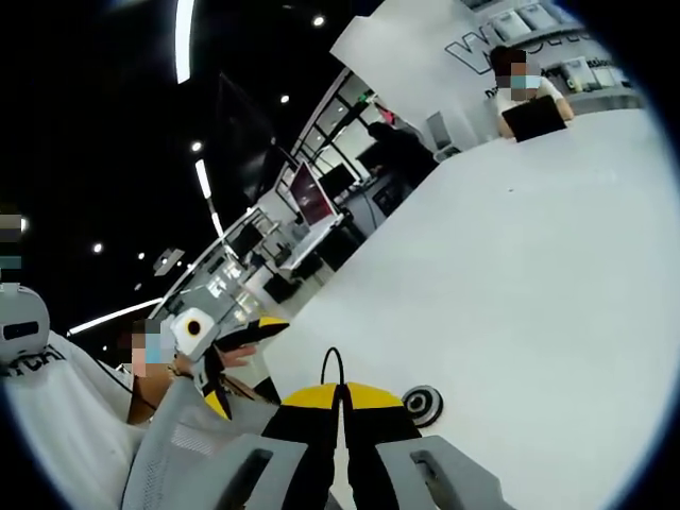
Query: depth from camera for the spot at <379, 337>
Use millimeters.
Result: Approximately 324 mm.
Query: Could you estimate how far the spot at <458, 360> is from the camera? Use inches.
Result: 8.0 in or so.
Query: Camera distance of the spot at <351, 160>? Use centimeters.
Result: It's about 390.3 cm away.
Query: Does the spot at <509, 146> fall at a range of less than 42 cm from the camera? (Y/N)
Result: N
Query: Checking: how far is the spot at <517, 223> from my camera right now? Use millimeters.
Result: Depth: 279 mm.
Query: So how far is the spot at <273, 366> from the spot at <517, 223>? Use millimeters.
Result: Straight line: 573 mm.
